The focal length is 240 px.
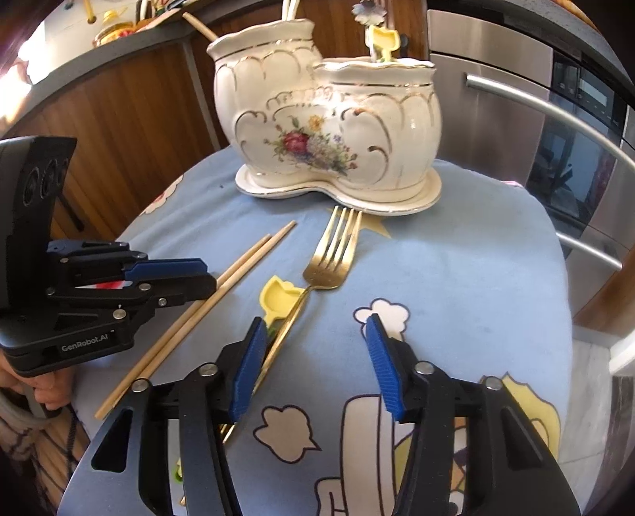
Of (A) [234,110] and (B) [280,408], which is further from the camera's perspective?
(A) [234,110]

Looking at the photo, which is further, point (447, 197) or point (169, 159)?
point (169, 159)

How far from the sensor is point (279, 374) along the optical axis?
117 mm

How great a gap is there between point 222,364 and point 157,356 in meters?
0.082

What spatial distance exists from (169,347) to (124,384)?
0.160 ft

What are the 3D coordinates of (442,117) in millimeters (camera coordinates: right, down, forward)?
(195, -227, 297)

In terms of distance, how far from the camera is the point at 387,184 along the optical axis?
0.151 m

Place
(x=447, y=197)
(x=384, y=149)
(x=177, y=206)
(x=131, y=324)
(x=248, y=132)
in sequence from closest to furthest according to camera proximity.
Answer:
(x=131, y=324) < (x=384, y=149) < (x=248, y=132) < (x=447, y=197) < (x=177, y=206)

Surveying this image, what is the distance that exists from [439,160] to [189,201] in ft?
0.897

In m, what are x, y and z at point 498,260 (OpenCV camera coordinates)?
(0.132, -0.001, 0.143)

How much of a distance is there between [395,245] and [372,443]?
12.6 cm

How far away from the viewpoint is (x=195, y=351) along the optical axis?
0.128 metres

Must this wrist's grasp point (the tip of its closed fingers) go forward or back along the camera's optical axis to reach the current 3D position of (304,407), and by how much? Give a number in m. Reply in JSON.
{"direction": "back", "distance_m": 0.025}

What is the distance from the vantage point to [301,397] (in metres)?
0.108

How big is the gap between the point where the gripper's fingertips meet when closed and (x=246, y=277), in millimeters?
65

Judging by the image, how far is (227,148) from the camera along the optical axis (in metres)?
0.303

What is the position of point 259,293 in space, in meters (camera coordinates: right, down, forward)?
(-0.037, 0.020, 0.152)

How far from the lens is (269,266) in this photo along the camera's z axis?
0.165m

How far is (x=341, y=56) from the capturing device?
11.17 inches

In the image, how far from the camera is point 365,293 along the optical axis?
0.144 m

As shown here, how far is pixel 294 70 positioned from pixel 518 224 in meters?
0.218

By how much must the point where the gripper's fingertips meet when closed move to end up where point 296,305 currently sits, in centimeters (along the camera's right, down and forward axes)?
(-1.3, -1.2, 1.0)

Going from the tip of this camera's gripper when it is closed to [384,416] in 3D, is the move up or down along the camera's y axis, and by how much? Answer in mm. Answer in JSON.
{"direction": "down", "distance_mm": 37}

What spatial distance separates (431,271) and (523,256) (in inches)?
3.44

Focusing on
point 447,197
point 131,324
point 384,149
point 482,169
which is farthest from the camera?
point 482,169

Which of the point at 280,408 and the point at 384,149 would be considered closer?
the point at 280,408

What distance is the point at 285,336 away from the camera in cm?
13.1
